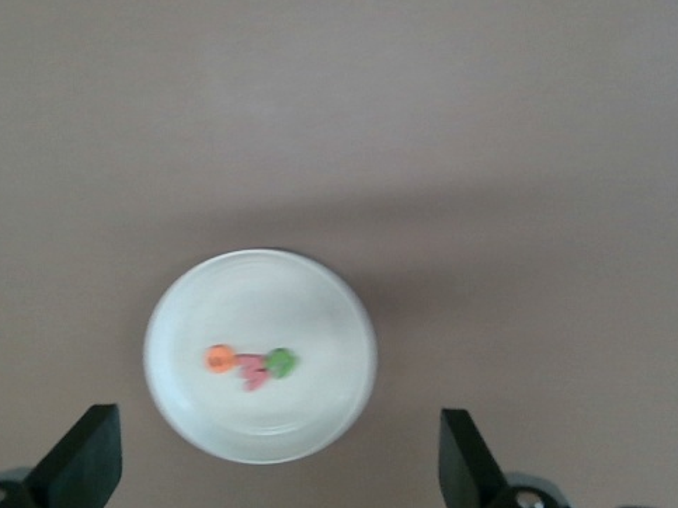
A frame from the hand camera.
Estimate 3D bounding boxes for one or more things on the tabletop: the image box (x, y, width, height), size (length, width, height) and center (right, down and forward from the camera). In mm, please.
white plate: [145, 250, 231, 213]; [198, 191, 23]; [-68, 93, 494] mm

